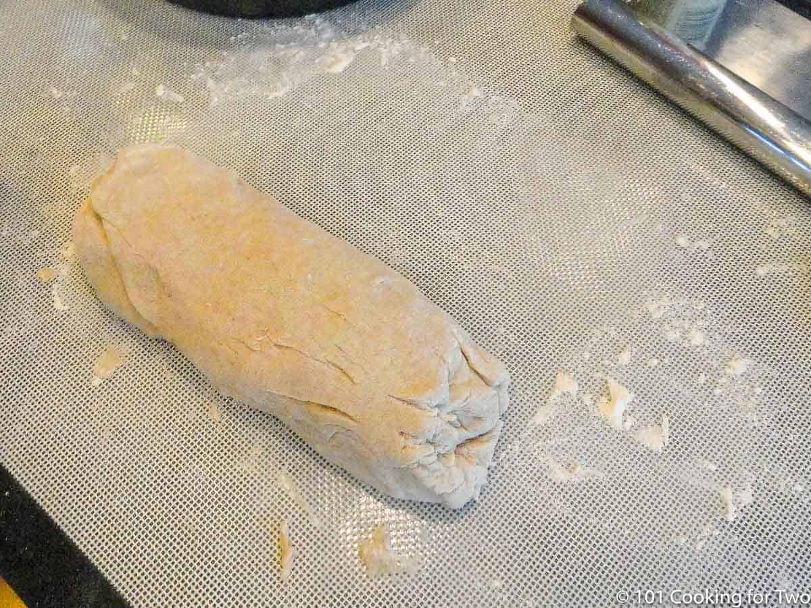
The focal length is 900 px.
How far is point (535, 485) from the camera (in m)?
0.409
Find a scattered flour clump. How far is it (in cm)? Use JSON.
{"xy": [615, 402], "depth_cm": 42.4}
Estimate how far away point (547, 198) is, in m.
0.477
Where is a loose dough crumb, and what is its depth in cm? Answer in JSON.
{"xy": [285, 552], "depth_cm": 39.7}
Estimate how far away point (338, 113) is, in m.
0.500
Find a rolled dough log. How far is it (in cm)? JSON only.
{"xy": [295, 323], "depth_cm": 38.0}
